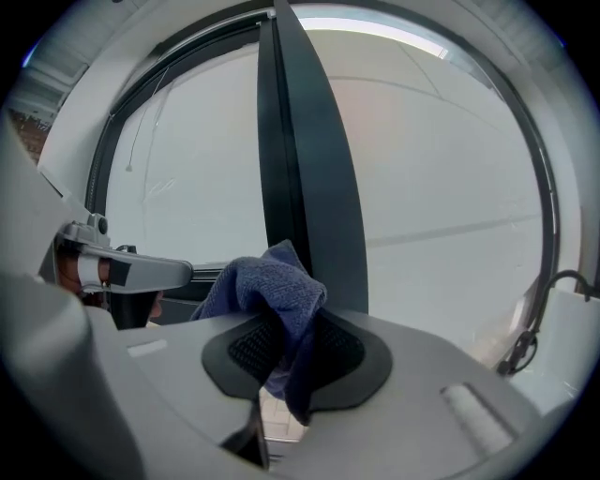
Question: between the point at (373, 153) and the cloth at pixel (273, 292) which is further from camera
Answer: Farther: the point at (373, 153)

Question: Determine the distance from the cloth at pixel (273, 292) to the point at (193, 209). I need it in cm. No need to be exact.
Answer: Looks like 29 cm.

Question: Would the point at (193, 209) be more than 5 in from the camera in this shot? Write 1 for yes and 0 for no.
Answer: 1

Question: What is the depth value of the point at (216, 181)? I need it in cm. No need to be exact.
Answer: Around 25 cm.

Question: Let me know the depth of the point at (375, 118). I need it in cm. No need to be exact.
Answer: Depth: 23 cm.

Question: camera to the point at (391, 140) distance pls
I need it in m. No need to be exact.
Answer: Roughly 0.23 m.

